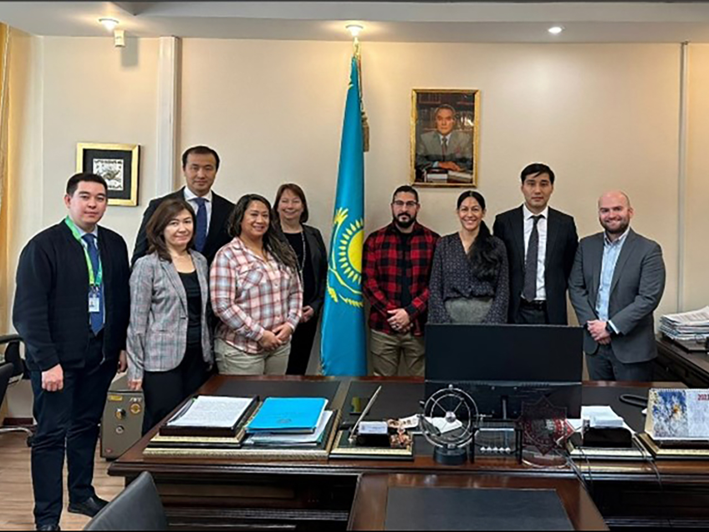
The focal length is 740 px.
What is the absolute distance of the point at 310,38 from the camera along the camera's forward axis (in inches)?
164

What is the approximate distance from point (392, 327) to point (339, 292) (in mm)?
331

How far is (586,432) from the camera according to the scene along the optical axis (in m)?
1.92

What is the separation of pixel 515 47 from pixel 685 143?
1093 mm

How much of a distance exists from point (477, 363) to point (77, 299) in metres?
1.61

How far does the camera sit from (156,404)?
9.50ft

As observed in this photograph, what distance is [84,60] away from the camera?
14.0ft

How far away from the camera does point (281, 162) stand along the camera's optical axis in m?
4.30

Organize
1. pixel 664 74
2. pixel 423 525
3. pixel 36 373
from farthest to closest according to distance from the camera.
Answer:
pixel 664 74
pixel 36 373
pixel 423 525

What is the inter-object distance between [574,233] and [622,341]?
61cm

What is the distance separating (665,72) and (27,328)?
3548mm

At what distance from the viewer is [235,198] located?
14.2 feet

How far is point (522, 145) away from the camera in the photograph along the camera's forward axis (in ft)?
13.9

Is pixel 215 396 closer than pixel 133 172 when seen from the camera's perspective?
Yes

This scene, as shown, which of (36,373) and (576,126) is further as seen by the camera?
(576,126)

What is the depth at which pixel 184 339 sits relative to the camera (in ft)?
9.62

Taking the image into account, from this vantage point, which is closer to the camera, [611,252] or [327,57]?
[611,252]

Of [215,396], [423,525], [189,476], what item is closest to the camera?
[423,525]

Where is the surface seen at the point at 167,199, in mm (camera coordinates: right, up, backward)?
(-779, 277, -3080)

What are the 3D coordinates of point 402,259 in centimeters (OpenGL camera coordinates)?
(25, 3, -387)

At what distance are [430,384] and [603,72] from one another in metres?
2.89

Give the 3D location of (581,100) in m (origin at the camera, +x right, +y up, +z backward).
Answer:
(1.29, 0.94, -4.22)

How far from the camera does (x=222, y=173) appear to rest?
4.31 meters
